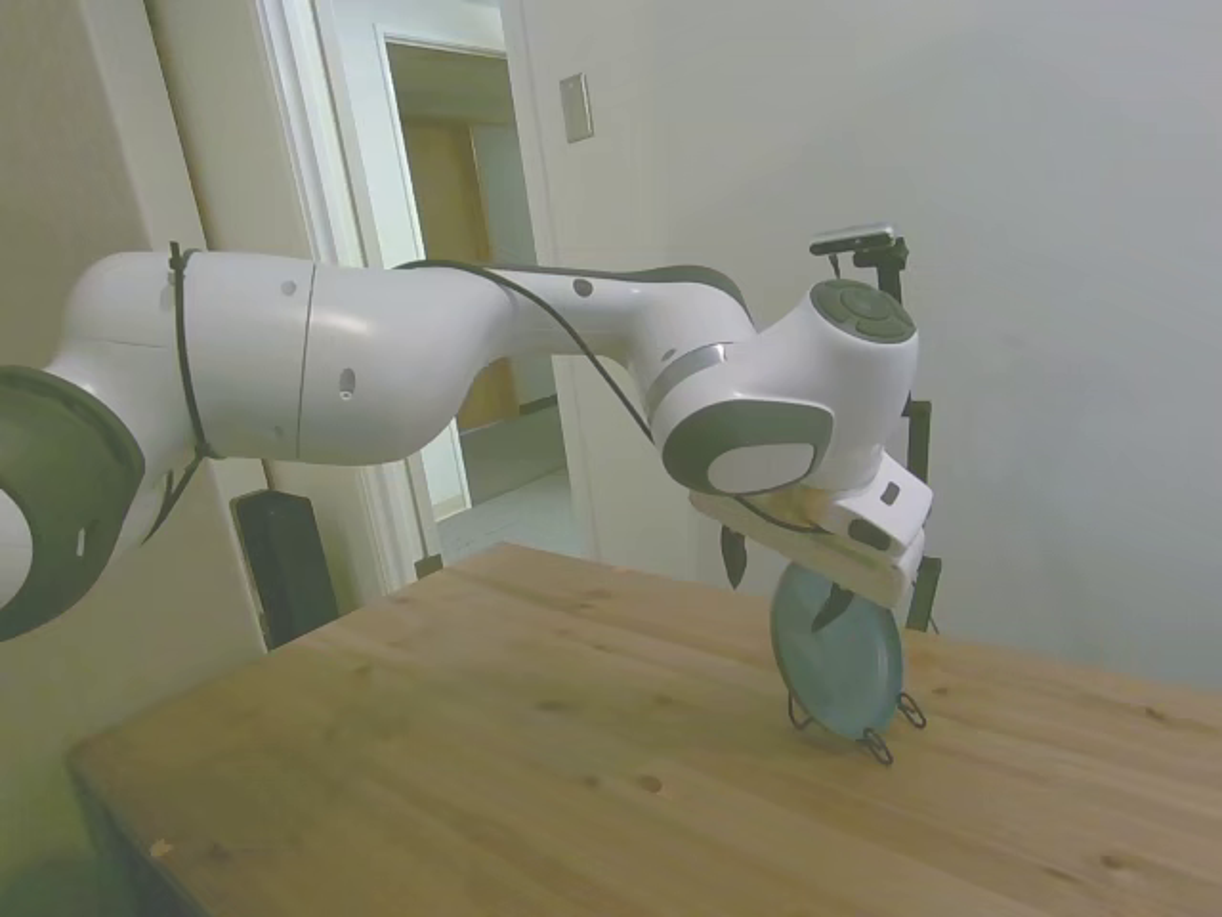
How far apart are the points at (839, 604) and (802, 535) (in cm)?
8.4
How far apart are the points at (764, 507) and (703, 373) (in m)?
0.190
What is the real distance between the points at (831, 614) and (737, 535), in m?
0.106
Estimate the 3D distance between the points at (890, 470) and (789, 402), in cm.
15.0
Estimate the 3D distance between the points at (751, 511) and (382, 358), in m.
0.358
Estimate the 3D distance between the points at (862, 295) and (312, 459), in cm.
33.9
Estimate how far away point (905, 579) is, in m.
0.563
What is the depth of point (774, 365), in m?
0.458
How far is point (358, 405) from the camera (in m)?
0.372
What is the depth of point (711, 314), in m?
0.507
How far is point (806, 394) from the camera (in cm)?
46.3
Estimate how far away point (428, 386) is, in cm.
38.9
